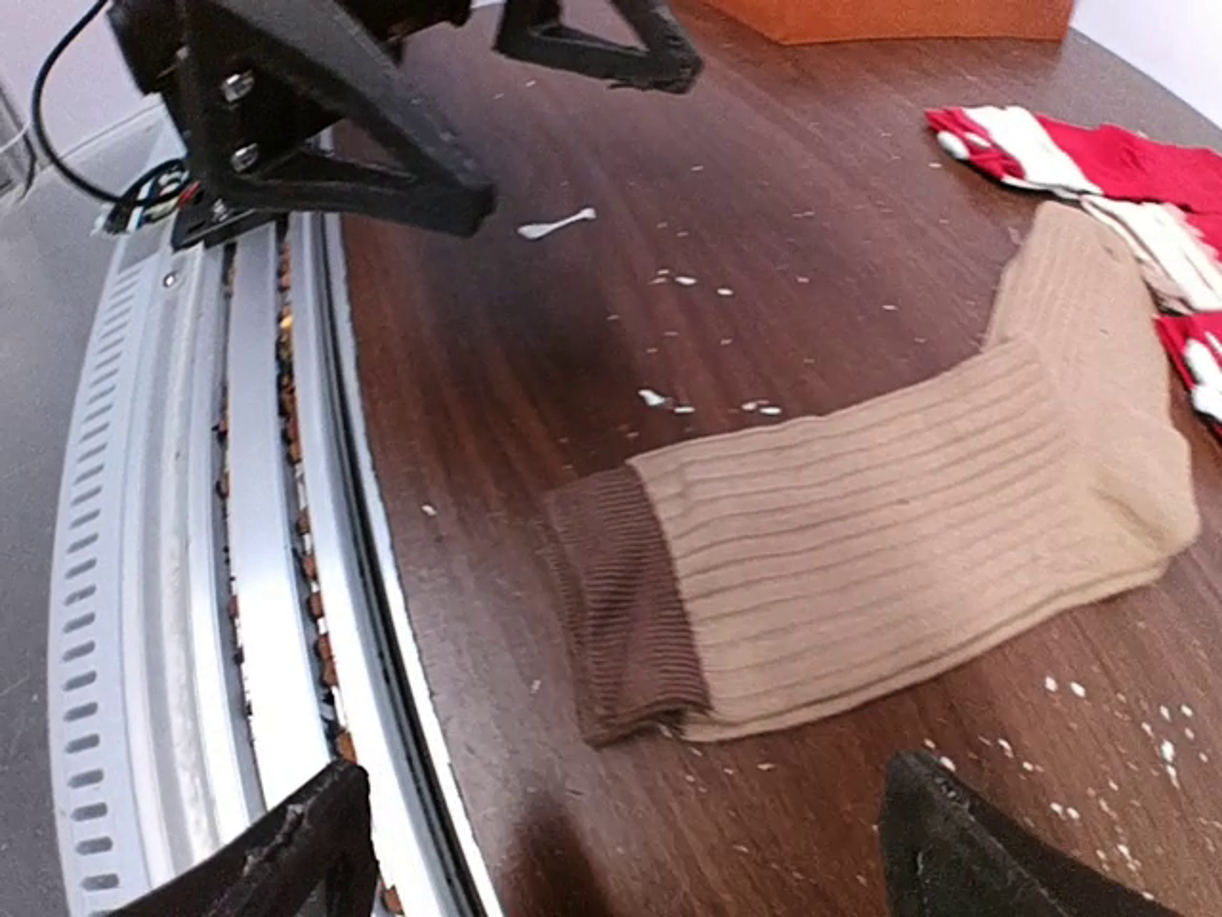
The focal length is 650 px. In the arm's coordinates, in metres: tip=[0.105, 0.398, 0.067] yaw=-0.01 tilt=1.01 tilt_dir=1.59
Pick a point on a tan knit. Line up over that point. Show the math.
Tan knit: at (863, 545)
Spot straight below the gripper: (642, 816)
Gap right in the picture ≈ 0.063 m
Gap up in the picture ≈ 0.068 m
Picture right, in the arm's axes = (cos(yaw), sin(yaw)) = (cos(-0.01), sin(-0.01)) = (1.000, -0.010)
Picture up, in the arm's axes = (-sin(yaw), cos(yaw)) = (0.010, 1.000)
Move = gap right × picture right + gap up × picture up = 0.063 × (1.000, -0.010) + 0.068 × (0.010, 1.000) = (0.064, 0.067) m
Goal = tip + move = (0.105, 0.398) + (0.064, 0.067) = (0.169, 0.465) m
Distance to move = √(0.064² + 0.067²) = 0.093 m
Lined up before moving (within 0.02 m)? 0.093 ≥ 0.02, so no
